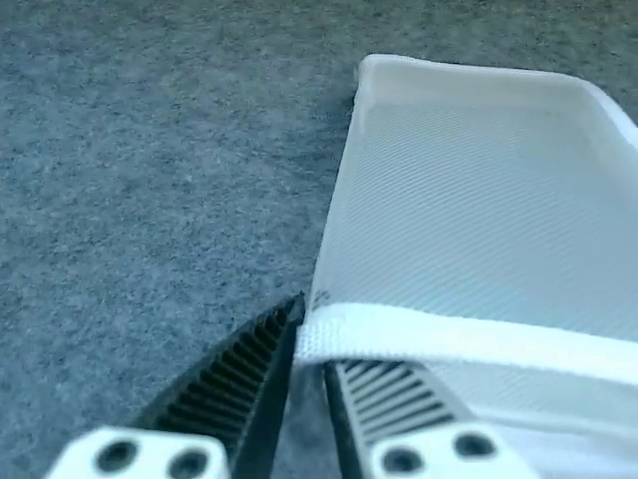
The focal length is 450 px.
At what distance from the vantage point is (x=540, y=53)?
0.904 ft

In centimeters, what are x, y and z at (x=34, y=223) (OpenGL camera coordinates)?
(-15.5, 0.9, -24.6)

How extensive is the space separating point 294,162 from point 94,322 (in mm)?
129

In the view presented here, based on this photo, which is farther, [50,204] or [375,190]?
[50,204]

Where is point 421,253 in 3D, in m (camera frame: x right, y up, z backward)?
(0.044, -0.006, -0.193)

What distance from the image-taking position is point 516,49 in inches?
11.00

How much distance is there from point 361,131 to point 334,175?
27mm

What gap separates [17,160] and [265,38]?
0.174 m

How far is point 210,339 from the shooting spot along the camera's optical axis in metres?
0.201

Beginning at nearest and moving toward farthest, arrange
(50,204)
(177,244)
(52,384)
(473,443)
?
1. (473,443)
2. (52,384)
3. (177,244)
4. (50,204)

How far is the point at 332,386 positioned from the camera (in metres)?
0.100

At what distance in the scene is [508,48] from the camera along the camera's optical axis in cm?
28.0

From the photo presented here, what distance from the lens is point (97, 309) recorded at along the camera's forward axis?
0.215m

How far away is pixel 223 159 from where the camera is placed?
0.840ft

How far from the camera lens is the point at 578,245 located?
0.601 feet

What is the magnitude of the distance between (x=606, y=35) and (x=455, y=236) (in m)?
0.193

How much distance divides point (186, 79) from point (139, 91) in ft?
0.103

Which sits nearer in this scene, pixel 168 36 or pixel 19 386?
pixel 19 386

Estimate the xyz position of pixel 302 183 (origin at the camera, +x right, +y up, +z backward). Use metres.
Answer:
(-0.009, 0.031, -0.243)

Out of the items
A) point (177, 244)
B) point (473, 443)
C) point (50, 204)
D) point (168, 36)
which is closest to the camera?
point (473, 443)

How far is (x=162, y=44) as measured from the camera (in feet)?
1.030

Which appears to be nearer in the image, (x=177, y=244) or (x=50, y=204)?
(x=177, y=244)

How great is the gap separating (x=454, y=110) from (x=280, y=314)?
0.164m
